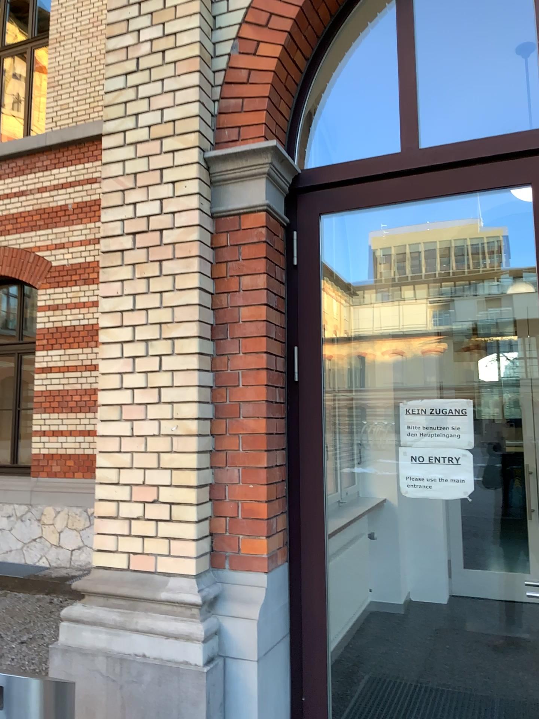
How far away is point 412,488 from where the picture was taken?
8.37 feet

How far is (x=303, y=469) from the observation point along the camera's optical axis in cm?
264

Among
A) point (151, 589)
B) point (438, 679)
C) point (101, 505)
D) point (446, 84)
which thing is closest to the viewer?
point (151, 589)

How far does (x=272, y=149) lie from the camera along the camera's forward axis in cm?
274

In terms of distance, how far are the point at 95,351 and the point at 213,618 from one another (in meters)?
1.26

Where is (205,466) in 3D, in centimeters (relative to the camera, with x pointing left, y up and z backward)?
(26, -48, -248)

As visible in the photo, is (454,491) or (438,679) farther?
(438,679)

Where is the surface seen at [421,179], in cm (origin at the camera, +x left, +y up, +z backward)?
(-67, 76, -262)

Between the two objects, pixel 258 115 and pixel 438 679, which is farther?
pixel 438 679

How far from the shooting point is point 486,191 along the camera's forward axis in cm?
256

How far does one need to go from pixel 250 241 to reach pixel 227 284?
224 millimetres

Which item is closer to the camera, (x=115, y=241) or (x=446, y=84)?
(x=115, y=241)

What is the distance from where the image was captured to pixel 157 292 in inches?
103

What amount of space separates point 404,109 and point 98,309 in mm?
1674

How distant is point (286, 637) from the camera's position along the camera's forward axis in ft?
8.24

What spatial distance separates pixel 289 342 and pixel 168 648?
4.40 feet

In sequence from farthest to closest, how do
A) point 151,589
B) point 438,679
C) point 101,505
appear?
point 438,679 → point 101,505 → point 151,589

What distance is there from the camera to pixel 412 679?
3.85 m

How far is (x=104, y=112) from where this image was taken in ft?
9.32

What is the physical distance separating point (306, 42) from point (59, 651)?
9.65 ft

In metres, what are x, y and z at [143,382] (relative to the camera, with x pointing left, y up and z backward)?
(0.55, -0.13, -2.60)

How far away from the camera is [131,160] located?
9.05ft

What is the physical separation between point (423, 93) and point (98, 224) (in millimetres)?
2879
